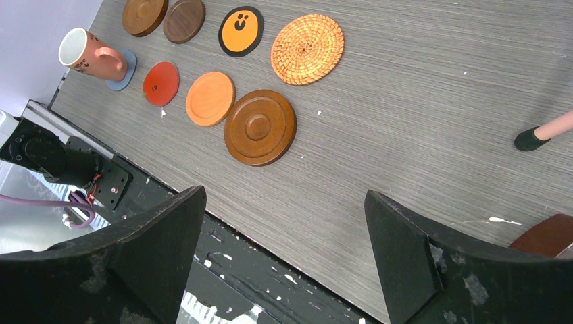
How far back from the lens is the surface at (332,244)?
348 mm.

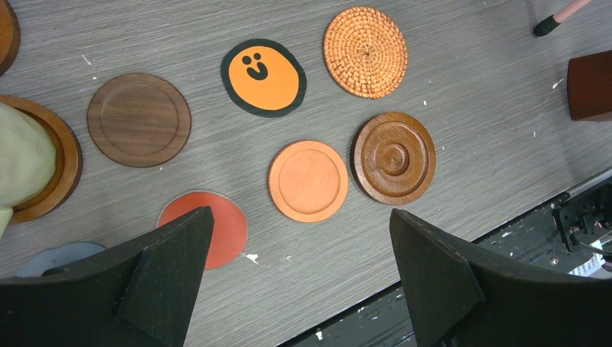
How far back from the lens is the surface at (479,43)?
417 mm.

